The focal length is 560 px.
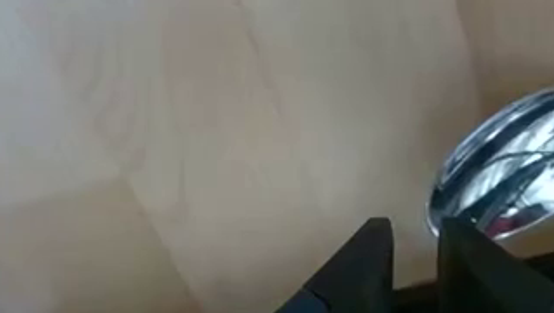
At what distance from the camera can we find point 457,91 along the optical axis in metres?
0.139

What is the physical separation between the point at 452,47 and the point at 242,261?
8.6 centimetres

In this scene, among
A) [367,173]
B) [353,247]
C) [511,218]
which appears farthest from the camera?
[367,173]

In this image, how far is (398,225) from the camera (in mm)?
159

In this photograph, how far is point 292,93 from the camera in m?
0.143

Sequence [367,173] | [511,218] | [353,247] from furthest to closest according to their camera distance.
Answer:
1. [367,173]
2. [511,218]
3. [353,247]

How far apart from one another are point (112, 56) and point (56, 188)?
4.2 centimetres

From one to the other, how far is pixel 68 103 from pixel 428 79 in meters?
0.090

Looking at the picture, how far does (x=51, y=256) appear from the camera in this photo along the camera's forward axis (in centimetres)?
17.2

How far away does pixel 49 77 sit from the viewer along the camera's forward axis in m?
0.146

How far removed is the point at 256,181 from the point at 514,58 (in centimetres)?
7.5

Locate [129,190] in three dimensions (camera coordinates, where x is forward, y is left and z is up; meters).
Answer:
(0.160, 0.039, -0.009)

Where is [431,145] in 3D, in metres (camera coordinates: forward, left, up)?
(0.146, -0.041, 0.003)

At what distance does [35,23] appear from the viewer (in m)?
0.140

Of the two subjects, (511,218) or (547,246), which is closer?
(511,218)

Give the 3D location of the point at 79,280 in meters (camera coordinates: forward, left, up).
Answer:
(0.176, 0.057, -0.036)

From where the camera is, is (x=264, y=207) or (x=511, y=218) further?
(x=264, y=207)

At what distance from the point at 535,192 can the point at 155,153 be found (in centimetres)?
9.7

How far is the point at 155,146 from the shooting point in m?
0.153

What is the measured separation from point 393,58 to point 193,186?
64 mm

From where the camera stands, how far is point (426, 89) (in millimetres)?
139

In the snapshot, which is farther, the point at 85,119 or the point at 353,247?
the point at 85,119

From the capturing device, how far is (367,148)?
148mm
